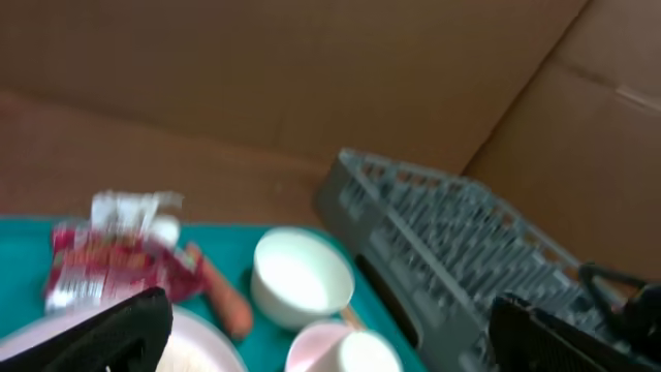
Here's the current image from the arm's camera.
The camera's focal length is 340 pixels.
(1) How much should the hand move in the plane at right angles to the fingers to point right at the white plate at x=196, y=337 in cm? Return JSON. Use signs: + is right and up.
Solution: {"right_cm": -11.6, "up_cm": -17.0}
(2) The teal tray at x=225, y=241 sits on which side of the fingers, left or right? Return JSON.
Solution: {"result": "left"}
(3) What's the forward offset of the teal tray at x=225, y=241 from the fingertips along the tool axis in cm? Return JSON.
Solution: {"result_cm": 27.7}
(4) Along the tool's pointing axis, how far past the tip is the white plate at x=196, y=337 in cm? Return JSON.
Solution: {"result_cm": 12.9}
